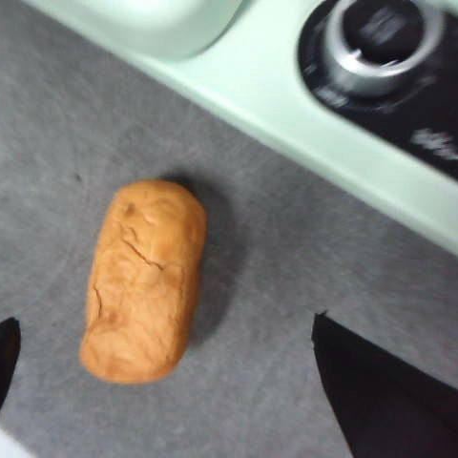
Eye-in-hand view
How far is it from the fingertips to the potato? Use a full sentence.
Answer: Distance from the claw tips to the potato is estimated at 5.6 cm.
How far must I translate sideways so my jaws align with the dial? Use a full sentence.
Answer: The off-center distance of the dial from the gripper centerline is 6.5 cm right.
How deep is the dial relative to the fingertips, in the gripper's pointing direction? Use a full sentence.
Answer: Only counting the approach direction, the dial is forward of the fingertip plane by 4.5 cm.
I want to point straight at the dial. In my camera view, up or down? Use a full sentence.
Answer: For the jaws to point directly at the dial, the camera frame direction is up.
